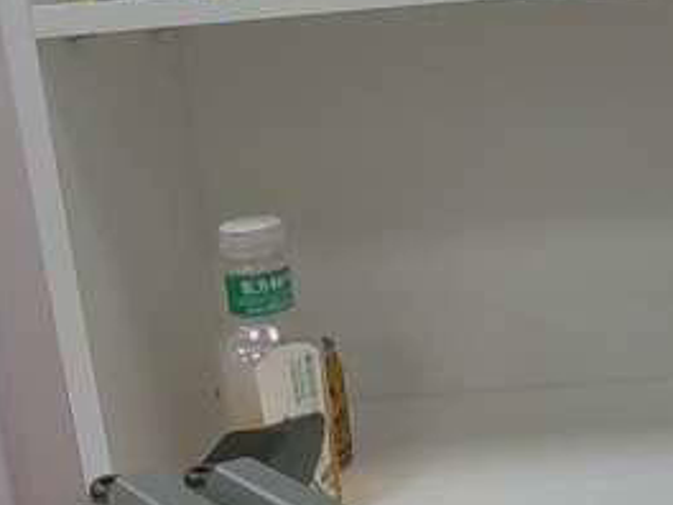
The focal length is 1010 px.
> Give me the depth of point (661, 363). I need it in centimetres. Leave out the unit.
82.5
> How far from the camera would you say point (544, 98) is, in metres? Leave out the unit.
0.789
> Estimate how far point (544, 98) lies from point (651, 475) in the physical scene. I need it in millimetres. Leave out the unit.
305
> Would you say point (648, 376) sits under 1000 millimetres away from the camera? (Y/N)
Y.
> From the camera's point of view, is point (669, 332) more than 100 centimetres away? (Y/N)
N.
